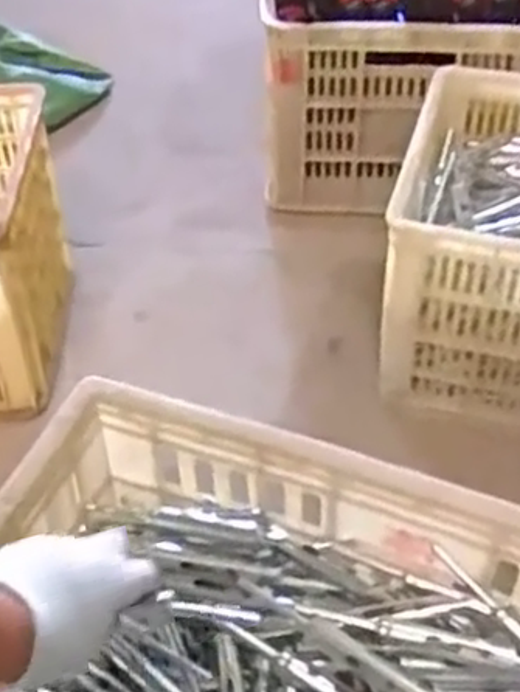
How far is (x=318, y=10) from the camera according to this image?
4.054ft

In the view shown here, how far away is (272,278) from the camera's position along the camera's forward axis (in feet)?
4.093

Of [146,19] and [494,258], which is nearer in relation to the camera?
[494,258]

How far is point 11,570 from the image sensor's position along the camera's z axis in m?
0.549

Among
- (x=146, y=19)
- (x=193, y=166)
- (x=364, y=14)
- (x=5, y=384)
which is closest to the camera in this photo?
(x=5, y=384)

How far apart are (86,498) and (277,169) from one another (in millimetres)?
684

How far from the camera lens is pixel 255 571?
0.699 m

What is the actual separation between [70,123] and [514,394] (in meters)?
0.862

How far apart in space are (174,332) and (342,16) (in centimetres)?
43.5

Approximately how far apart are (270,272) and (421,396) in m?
0.285

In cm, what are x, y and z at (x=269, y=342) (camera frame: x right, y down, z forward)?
(1.1, -0.5, 117.9)

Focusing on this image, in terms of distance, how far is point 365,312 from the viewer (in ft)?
4.000

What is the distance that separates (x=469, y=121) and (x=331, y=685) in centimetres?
69.4

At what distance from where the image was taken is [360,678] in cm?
64.0

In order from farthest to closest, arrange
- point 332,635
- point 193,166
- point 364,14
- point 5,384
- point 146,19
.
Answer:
1. point 146,19
2. point 193,166
3. point 364,14
4. point 5,384
5. point 332,635

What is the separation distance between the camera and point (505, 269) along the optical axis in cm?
92.1

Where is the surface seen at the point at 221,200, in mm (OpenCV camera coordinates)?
(-54, -201, 1343)

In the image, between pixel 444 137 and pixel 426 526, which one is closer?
pixel 426 526

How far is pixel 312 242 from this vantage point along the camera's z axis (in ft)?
4.173

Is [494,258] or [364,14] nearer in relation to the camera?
[494,258]

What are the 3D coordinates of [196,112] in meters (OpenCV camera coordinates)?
(-0.116, -0.424, 1.756)

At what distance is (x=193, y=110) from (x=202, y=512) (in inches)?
46.22

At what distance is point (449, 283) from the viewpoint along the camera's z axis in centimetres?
94.8
